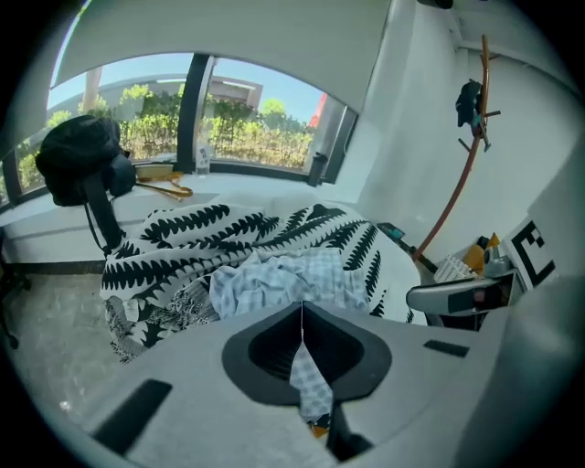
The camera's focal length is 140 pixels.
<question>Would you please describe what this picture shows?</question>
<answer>A fisheye view over a gripper shows a checked cloth on a black-and-white patterned cover, with a black bag by a window overlooking greenery and a wooden coat stand to the right.</answer>
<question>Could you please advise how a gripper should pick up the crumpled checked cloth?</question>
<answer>Pinch a raised fold of the fabric and lift it slowly so the patterned cover beneath isn't dragged along.</answer>
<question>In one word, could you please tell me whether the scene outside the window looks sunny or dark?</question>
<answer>Sunny</answer>
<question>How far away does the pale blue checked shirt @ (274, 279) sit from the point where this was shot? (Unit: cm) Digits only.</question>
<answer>21.2</answer>
